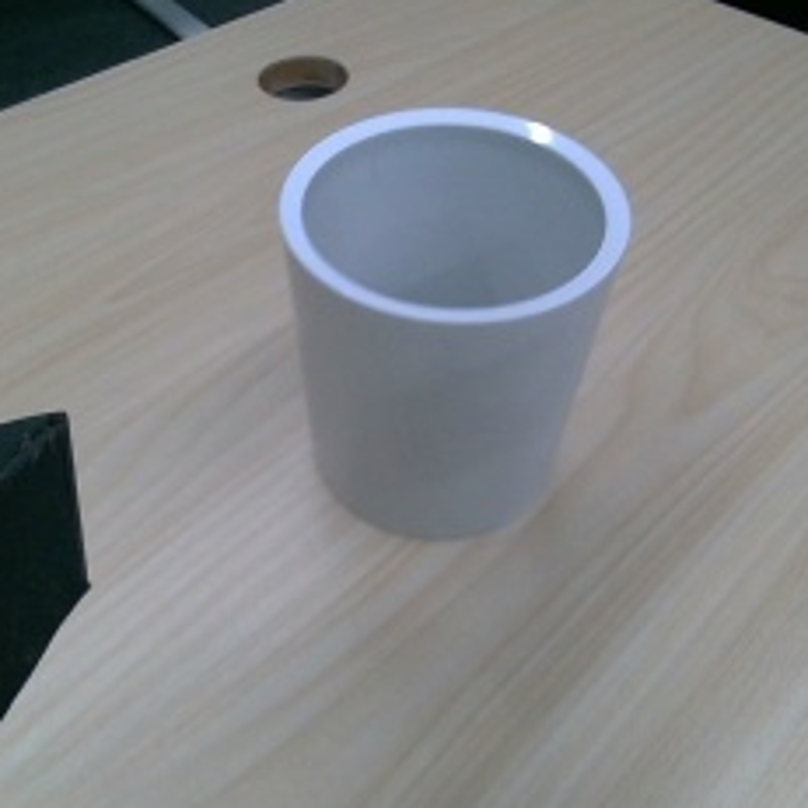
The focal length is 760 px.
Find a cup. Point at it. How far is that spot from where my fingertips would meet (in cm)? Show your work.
Where the fingertips would meet: at (446, 453), depth ≈ 11.4 cm
Cup: at (452, 351), depth ≈ 17.0 cm
Forward = object depth - fingertip depth = 17.0 - 11.4 = 5.6 cm
Right of the fingertips ≈ 0.6 cm
Down from the fingertips ≈ -1.9 cm
Distance = √(forward² + right² + down²) = √(5.6² + 0.6² + (-1.9)²) = 5.9 cm
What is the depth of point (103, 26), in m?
1.850
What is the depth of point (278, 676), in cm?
20.9
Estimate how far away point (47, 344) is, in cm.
29.1
